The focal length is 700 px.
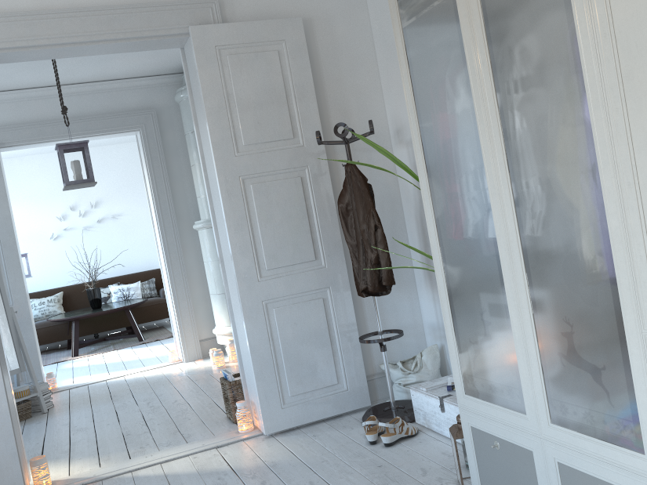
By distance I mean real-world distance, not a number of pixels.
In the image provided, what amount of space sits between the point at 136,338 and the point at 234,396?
528cm

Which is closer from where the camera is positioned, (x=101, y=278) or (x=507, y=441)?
(x=507, y=441)

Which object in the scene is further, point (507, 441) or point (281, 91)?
point (281, 91)

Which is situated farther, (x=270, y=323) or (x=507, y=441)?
(x=270, y=323)

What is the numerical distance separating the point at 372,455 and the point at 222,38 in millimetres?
2378

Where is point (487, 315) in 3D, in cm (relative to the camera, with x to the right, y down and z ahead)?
(110, 49, 468)

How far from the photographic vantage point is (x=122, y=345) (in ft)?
29.1

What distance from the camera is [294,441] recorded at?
3.79 m

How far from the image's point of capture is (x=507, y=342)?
4.44 meters

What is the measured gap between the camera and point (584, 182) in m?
3.81

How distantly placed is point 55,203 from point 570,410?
835cm

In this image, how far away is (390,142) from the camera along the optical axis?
4.33 meters

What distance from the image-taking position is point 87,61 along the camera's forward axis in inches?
229

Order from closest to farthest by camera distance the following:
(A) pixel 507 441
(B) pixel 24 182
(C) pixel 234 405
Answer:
(A) pixel 507 441 < (C) pixel 234 405 < (B) pixel 24 182

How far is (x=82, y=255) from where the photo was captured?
1030cm

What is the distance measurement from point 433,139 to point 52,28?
2.73 m

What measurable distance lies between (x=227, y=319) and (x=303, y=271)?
8.73 ft

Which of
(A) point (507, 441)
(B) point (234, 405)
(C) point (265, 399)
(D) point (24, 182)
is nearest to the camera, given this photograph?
(A) point (507, 441)

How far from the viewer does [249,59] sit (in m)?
3.94

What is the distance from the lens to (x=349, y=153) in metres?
3.86

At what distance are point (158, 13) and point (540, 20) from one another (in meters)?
2.34

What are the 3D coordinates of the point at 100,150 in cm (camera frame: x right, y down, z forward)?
(-336, -138, 1043)

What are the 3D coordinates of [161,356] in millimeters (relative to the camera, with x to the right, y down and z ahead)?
(-1743, 1229, 7423)
